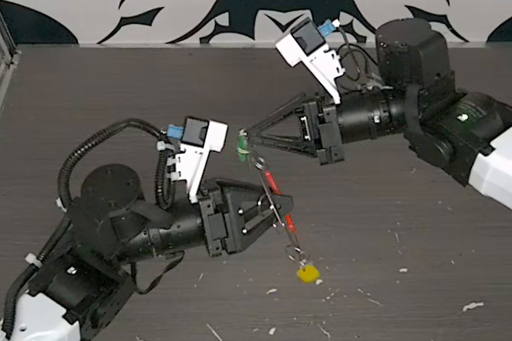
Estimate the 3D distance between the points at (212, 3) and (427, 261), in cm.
64.3
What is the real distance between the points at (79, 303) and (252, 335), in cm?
38.1
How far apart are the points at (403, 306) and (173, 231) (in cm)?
44.8
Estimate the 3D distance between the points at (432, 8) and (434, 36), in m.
0.693
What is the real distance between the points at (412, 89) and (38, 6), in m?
0.882
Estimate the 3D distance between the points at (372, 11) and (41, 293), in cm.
88.5
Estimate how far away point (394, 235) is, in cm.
96.0
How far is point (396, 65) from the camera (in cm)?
58.4
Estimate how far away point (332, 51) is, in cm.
63.0
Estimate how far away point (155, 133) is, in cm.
63.7
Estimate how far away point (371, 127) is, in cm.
61.8
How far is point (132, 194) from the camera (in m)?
0.552
